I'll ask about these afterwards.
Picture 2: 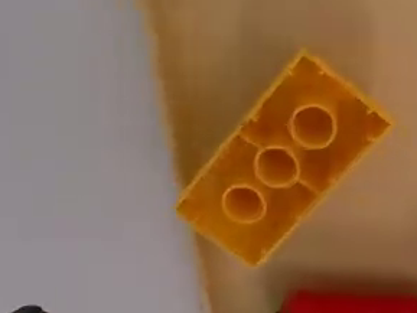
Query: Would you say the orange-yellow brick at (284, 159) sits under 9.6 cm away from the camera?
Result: no
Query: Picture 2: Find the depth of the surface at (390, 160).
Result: Somewhere near 17.6 cm.
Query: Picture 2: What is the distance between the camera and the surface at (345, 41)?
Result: The depth is 16.4 cm.
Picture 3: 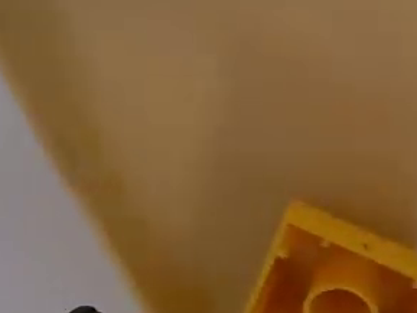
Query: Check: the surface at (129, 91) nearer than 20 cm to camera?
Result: yes
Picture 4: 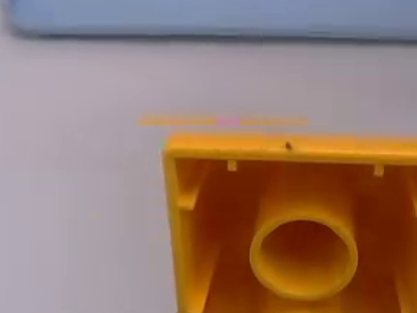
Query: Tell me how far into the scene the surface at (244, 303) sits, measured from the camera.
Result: Maybe 7.7 cm.
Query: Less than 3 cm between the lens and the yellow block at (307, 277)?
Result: no
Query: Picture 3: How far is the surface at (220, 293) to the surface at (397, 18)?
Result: roughly 7.8 cm
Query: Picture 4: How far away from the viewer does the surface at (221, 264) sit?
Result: Roughly 7.9 cm.
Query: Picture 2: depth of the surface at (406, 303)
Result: Roughly 18.8 cm.
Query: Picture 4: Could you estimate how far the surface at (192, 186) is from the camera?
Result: The surface at (192, 186) sits about 6.8 cm away.
